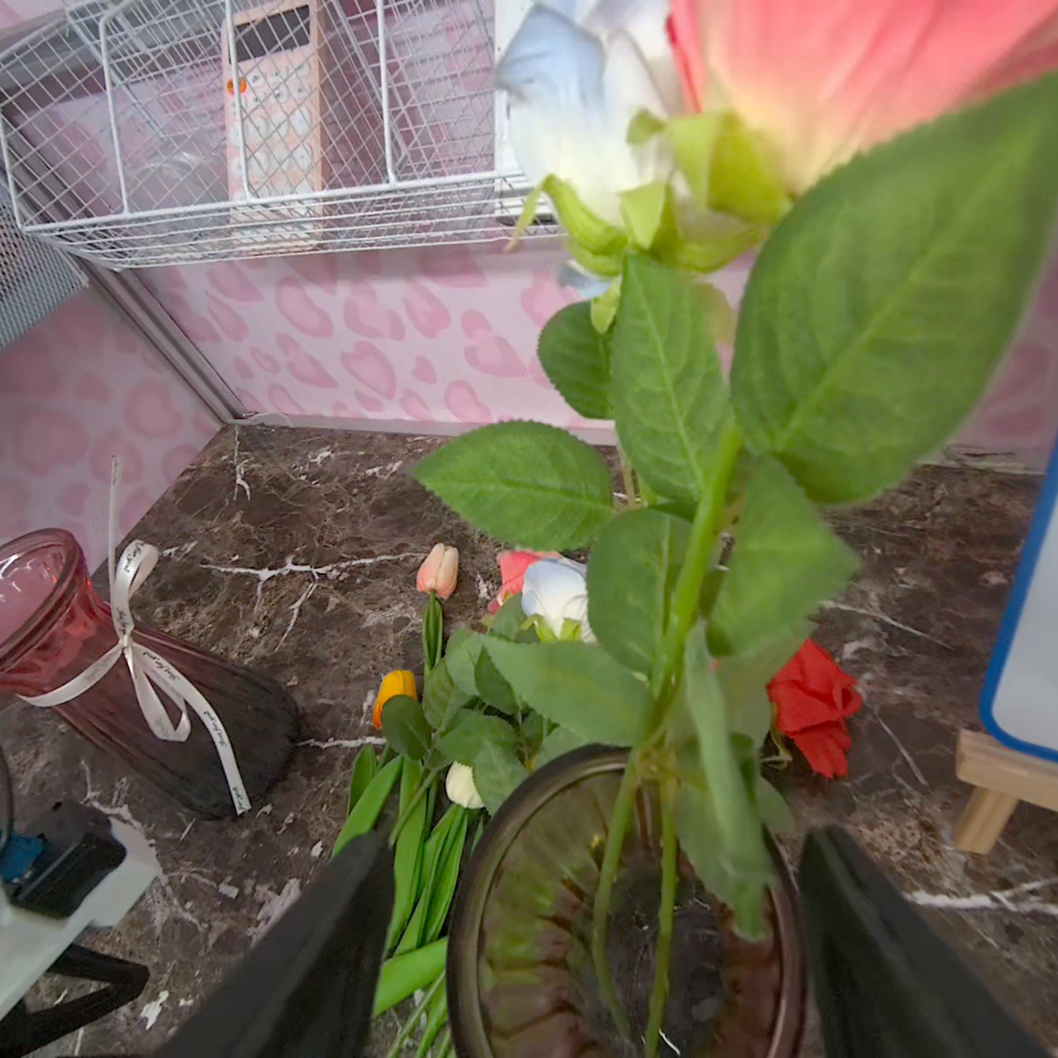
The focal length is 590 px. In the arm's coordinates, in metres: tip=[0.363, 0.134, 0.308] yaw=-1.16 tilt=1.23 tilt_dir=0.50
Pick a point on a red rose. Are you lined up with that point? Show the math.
Red rose: pixel (811, 692)
Spot straight below the gripper: (729, 1045)
Error right in the image ≈ 0.077 m
Error up in the image ≈ 0.149 m
Image right, in the arm's axes = (cos(yaw), sin(yaw)) = (cos(-1.16), sin(-1.16)) = (0.399, -0.917)
Image up, in the arm's axes = (-sin(yaw), cos(yaw)) = (0.917, 0.399)
Move = error right × image right + error up × image up = 0.077 × (0.399, -0.917) + 0.149 × (0.917, 0.399) = (0.167, -0.011) m
Target = tip + move = (0.363, 0.134) + (0.167, -0.011) = (0.530, 0.123) m
Length of the move = √(0.167² + (-0.011)²) = 0.167 m
Lined up (within 0.02 m)? 0.167 ≥ 0.02, so no
